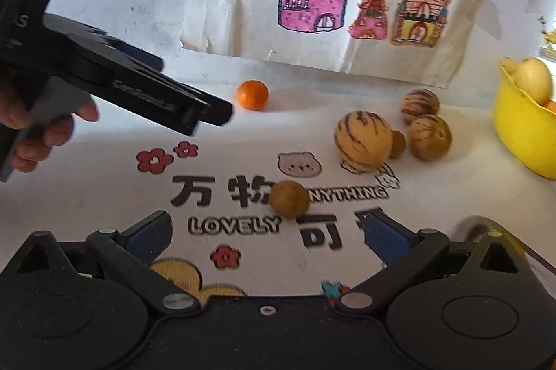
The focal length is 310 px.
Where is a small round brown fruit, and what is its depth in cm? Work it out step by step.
Pixel: (288, 198)
Edges: (269, 194), (309, 204)
Apparent span = sqrt((309 - 269)^2 + (204 - 194)^2) = 41 px
Actual span ≈ 2.9 cm
Distance = focal length * actual span / apparent span = 310 * 2.9 / 41 = 21.9 cm
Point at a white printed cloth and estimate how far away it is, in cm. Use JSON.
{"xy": [101, 185], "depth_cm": 21.0}
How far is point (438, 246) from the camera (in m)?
0.076
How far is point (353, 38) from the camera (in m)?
0.319
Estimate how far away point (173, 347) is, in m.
0.041
